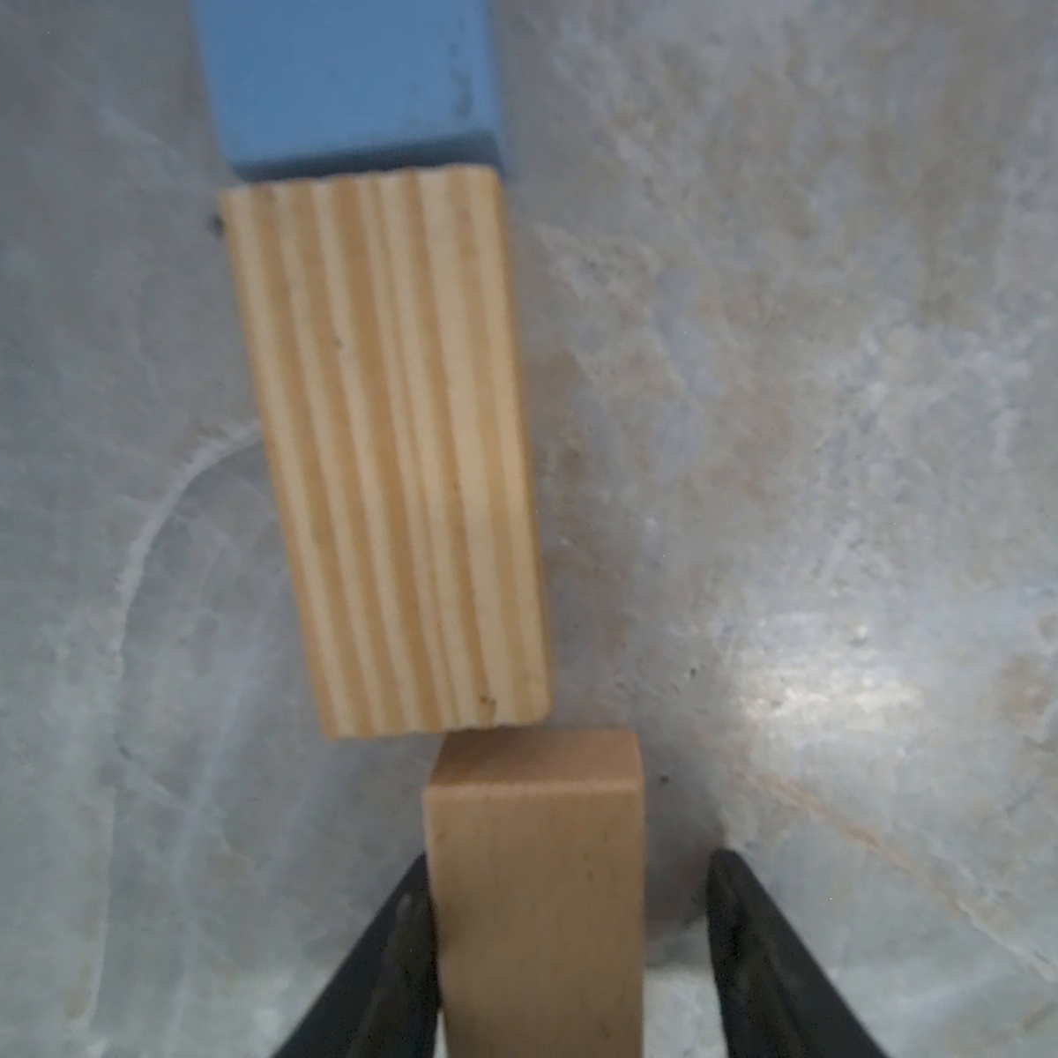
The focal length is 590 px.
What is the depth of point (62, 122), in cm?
7.0
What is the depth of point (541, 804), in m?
0.076
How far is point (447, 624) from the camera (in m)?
0.070
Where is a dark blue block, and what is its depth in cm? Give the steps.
Position in the image: (350, 82)
Edges: (208, 91), (498, 75)
Apparent span = √((498 − 208)² + (91 − 75)²) = 290 px
Physical span ≈ 2.9 cm
Distance = focal length × physical span ÷ apparent span = 590 × 2.9 ÷ 290 = 5.9 cm
